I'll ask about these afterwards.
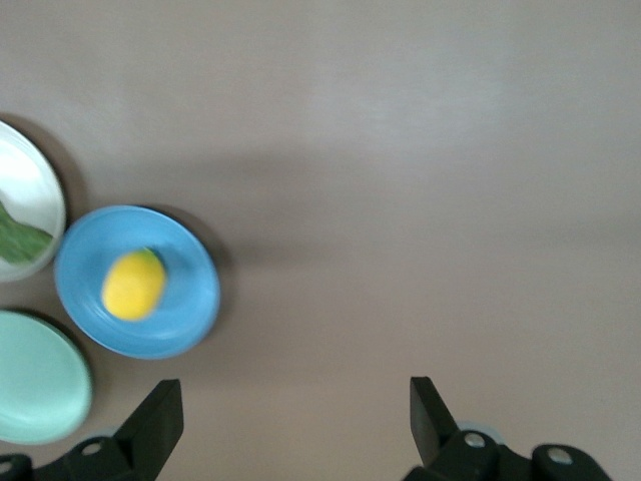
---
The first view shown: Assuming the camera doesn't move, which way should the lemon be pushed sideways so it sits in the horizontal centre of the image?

Right

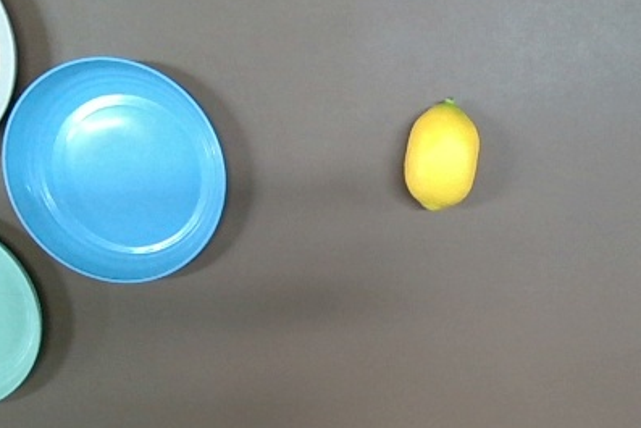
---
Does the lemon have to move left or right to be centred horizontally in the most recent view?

Left

